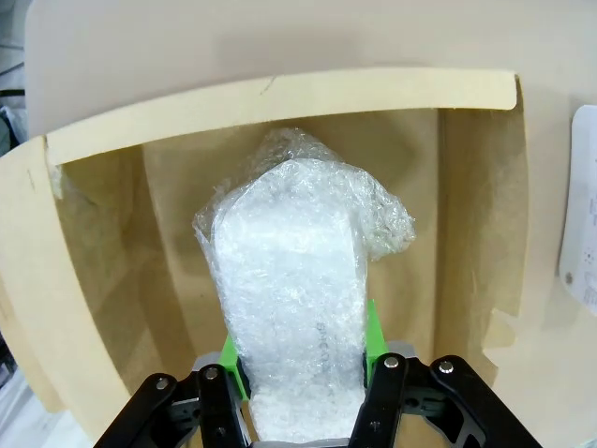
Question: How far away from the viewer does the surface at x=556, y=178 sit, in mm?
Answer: Roughly 189 millimeters

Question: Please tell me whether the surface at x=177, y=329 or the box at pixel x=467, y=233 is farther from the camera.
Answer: The surface at x=177, y=329

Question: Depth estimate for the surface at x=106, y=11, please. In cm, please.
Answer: Roughly 16.7 centimeters

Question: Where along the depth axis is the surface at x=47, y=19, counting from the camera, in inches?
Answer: Roughly 6.6 inches

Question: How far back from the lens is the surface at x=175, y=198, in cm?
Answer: Roughly 20.2 centimeters

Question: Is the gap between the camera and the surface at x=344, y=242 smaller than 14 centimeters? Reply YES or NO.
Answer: YES

